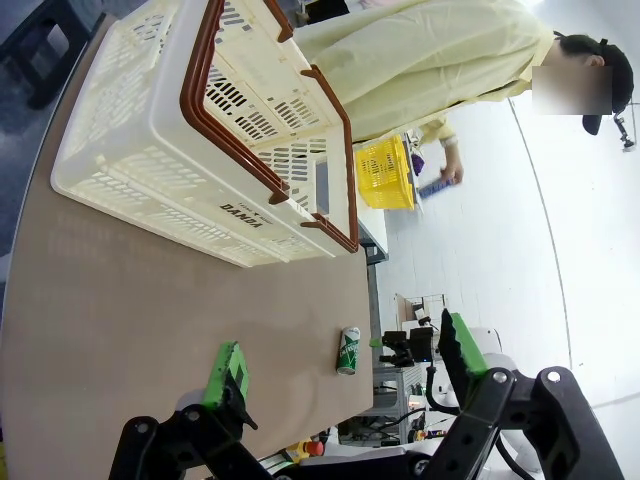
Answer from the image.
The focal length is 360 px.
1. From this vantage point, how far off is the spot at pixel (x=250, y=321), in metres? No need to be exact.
roughly 0.61 metres
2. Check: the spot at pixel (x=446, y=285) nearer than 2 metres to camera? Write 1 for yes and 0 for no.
0
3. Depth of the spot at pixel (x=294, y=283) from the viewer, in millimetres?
roughly 794 millimetres
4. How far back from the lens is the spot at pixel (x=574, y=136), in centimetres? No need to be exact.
roughly 382 centimetres
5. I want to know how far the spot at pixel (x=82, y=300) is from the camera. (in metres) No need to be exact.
roughly 0.32 metres
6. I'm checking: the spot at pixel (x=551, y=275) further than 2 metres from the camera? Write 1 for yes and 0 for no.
1
